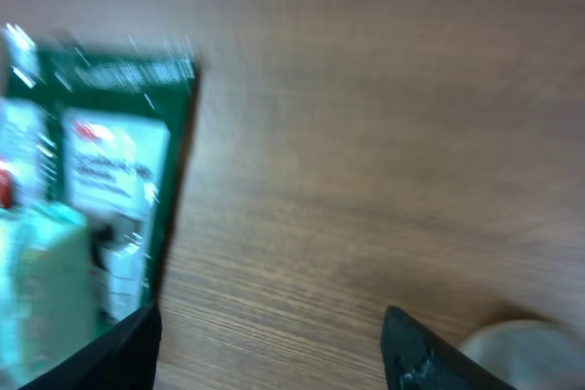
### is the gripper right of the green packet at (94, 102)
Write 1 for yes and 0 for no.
1

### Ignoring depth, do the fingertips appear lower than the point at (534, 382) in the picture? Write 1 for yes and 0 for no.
0.

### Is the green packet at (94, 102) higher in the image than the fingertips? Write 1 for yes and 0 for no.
1.

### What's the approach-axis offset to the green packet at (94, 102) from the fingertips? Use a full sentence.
In the gripper's forward direction, the gap from the tips to the green packet at (94, 102) measures 13.2 cm.

